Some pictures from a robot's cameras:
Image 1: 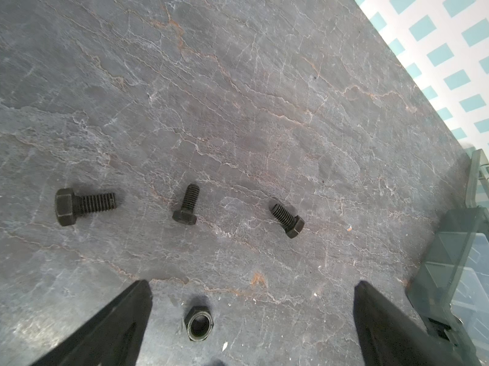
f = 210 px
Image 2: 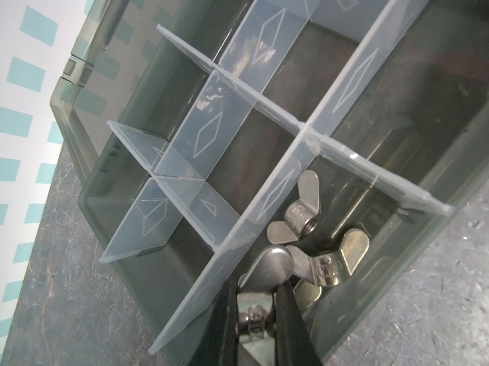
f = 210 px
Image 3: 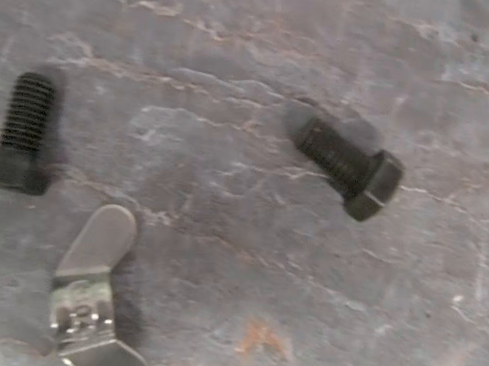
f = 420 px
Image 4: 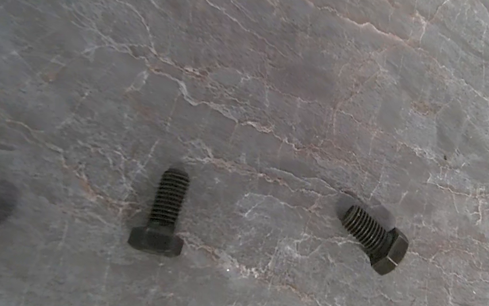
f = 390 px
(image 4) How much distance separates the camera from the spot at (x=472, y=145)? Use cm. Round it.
23 cm

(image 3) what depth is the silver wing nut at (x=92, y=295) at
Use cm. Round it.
12 cm

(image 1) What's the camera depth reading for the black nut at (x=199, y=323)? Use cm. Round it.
18 cm

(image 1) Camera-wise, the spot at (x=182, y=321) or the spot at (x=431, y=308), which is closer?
The spot at (x=182, y=321)

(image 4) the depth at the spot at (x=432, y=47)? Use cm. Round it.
23 cm

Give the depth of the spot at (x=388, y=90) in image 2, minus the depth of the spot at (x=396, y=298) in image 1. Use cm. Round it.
-15 cm

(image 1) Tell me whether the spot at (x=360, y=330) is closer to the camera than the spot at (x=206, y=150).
Yes

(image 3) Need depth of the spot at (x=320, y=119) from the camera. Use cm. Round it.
15 cm

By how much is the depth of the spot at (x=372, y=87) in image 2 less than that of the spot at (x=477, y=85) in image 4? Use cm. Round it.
11 cm

